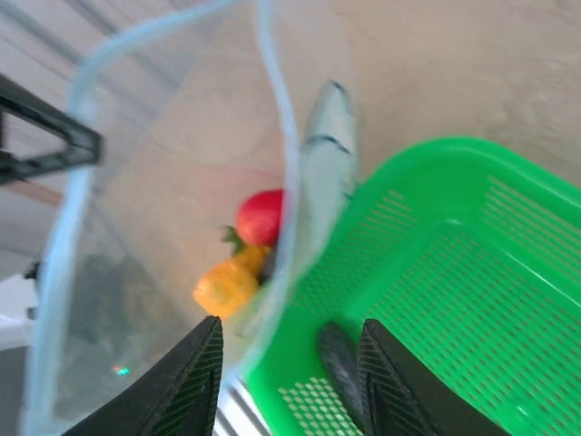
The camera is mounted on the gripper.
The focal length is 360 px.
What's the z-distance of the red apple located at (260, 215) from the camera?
Estimated at 32.8 cm.
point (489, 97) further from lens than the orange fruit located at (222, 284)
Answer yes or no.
yes
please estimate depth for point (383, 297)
34.8 cm from the camera.
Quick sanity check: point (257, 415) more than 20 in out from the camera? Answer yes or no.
no
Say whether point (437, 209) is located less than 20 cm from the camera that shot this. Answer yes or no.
no
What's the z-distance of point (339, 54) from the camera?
Roughly 48.1 cm from the viewpoint.
